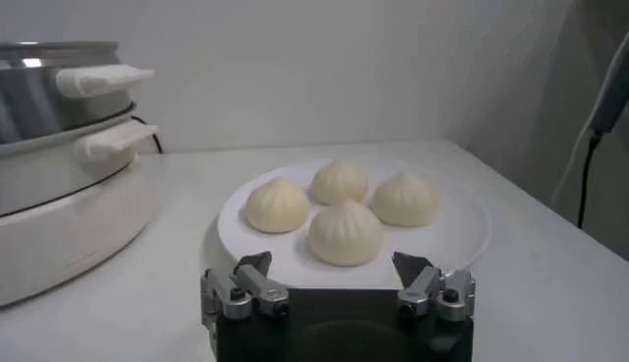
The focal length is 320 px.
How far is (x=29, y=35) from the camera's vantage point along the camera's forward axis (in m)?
0.602

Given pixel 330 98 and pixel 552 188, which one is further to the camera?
pixel 552 188

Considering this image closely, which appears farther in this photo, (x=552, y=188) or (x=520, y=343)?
(x=552, y=188)

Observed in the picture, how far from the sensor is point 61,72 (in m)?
0.277

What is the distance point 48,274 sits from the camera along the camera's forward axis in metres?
0.296

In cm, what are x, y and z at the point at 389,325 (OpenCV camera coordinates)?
(3.1, 6.1, 13.8)

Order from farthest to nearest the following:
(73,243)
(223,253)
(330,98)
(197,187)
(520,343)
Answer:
(330,98), (197,187), (223,253), (73,243), (520,343)

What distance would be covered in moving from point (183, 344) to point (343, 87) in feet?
1.690

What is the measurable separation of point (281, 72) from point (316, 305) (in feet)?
1.799

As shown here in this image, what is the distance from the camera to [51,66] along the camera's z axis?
272 millimetres

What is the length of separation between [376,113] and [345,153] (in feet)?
0.344

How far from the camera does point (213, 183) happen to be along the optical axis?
590 millimetres

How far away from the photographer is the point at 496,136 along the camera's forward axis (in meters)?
0.680

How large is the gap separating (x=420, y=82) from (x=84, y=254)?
600 millimetres

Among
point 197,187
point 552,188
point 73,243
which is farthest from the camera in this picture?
point 552,188

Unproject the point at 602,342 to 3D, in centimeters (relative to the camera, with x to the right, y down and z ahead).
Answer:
(23.7, 13.3, 26.7)

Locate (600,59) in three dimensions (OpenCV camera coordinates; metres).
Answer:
(0.544, -0.237, 0.617)

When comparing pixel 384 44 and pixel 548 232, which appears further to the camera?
pixel 384 44

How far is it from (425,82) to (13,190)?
0.626 metres

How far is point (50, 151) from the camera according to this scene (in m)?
0.279

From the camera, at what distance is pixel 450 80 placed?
0.631 meters

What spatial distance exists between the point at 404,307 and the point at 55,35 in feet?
2.565

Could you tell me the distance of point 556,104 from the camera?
65.3 centimetres
